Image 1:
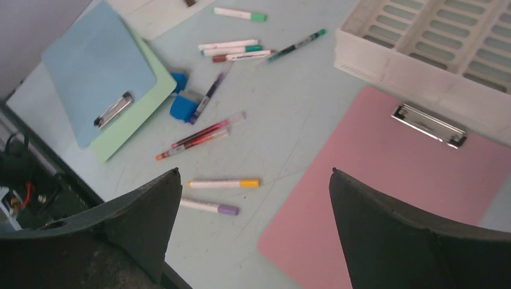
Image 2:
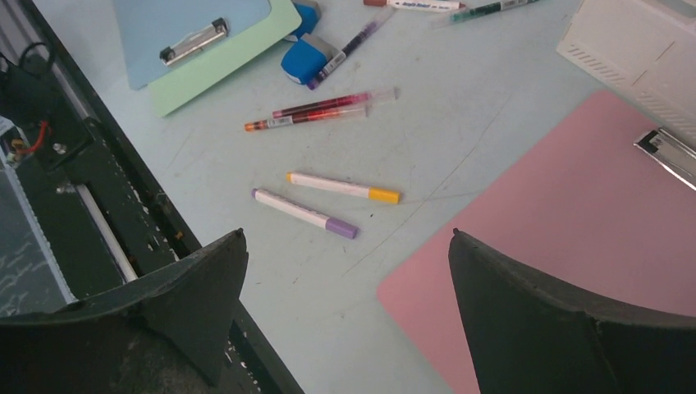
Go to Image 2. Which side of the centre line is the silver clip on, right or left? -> left
